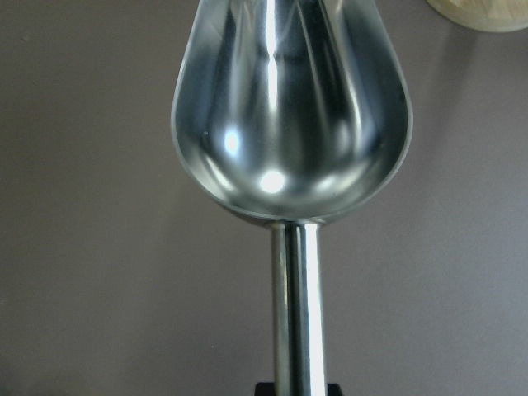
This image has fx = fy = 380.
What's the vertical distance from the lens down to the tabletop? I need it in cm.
30.8
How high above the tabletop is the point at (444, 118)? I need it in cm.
0.0
